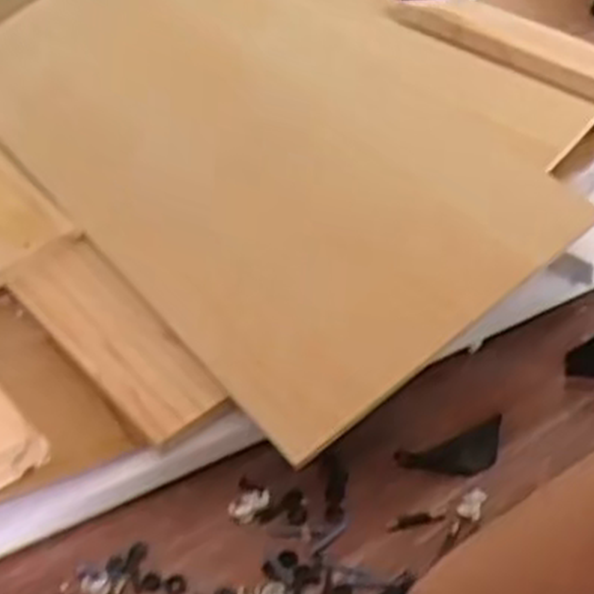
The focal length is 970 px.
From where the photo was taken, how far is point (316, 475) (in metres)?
0.650

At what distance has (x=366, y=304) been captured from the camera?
684mm

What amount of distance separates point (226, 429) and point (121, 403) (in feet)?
0.246

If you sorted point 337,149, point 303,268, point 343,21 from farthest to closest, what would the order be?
point 343,21, point 337,149, point 303,268

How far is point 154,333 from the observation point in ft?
2.289

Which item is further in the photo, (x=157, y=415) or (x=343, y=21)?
(x=343, y=21)

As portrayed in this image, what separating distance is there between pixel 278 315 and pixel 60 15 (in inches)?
17.91

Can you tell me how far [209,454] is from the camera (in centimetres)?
65.8

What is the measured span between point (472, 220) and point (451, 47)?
0.579 ft

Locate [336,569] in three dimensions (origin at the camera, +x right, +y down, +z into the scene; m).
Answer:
(0.025, 0.169, 0.605)

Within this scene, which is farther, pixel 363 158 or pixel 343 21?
pixel 343 21

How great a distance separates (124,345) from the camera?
2.277 ft

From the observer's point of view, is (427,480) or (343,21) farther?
(343,21)

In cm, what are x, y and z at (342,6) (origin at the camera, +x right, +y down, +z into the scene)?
(4.2, -27.2, 89.9)

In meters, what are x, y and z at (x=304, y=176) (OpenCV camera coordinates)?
(0.006, -0.097, 0.777)

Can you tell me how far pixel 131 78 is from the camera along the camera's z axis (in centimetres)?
88.4

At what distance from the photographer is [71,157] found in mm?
811

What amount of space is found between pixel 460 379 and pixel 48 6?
58.5 centimetres

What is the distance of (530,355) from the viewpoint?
72.1 cm

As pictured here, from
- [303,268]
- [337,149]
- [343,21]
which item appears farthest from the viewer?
[343,21]

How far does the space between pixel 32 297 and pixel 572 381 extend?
1.326 feet

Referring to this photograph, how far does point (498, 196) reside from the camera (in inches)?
28.55
